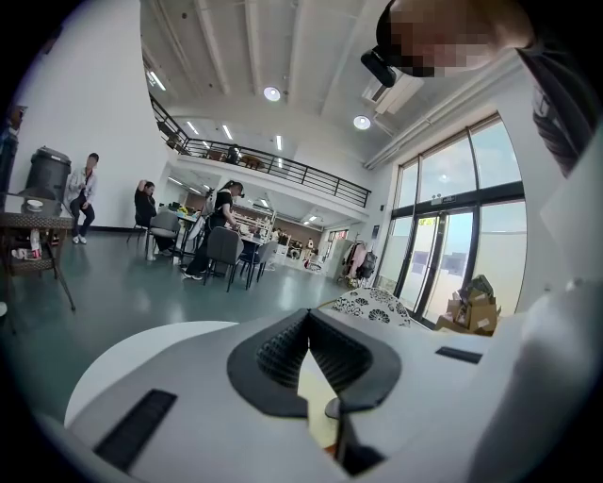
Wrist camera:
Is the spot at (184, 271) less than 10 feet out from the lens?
yes
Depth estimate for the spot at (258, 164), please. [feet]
approx. 14 feet
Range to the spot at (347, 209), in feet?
approx. 15 feet
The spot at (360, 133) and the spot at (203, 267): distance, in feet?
approx. 19 feet
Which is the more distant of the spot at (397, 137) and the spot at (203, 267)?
the spot at (397, 137)
